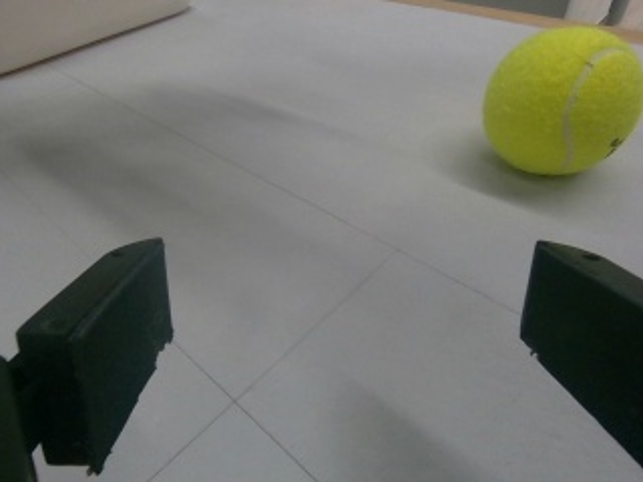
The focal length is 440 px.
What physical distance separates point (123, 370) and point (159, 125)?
23.8 cm

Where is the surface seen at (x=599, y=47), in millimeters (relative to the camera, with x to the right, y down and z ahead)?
(114, -80, 183)

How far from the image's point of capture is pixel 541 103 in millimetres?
188

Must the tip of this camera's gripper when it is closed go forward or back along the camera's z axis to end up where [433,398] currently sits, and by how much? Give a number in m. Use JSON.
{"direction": "forward", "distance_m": 0.029}

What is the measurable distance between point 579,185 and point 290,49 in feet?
0.826

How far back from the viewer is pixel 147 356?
0.087 meters

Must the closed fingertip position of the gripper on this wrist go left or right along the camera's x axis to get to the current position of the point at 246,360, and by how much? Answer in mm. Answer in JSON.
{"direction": "left", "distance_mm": 31}

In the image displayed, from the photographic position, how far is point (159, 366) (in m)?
0.152

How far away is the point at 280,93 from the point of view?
308 mm

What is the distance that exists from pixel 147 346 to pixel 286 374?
0.071m

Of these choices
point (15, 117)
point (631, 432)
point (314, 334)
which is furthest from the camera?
point (15, 117)

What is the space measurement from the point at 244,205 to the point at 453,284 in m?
0.106

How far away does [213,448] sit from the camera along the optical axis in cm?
13.1

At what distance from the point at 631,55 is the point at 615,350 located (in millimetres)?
176

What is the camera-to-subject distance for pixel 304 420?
0.137m

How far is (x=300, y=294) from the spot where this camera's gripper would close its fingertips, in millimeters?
65

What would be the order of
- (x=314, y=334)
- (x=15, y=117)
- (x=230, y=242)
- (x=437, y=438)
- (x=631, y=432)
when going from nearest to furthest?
1. (x=631, y=432)
2. (x=437, y=438)
3. (x=314, y=334)
4. (x=230, y=242)
5. (x=15, y=117)

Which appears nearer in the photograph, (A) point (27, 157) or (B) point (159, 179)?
(B) point (159, 179)

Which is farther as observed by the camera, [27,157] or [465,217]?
[27,157]

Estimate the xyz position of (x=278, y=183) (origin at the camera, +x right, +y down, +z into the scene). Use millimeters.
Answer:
(-23, -30, 230)

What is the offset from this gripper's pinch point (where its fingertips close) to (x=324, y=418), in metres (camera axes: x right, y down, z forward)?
(-0.004, 0.050, 0.025)

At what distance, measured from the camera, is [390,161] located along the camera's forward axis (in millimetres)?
240

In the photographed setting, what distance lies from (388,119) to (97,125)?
192 mm

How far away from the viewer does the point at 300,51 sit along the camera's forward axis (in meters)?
0.363

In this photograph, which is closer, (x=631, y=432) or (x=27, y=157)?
(x=631, y=432)

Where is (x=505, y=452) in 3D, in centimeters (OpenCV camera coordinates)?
(5.3, 6.2, 12.8)

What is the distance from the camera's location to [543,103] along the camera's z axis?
0.187 m
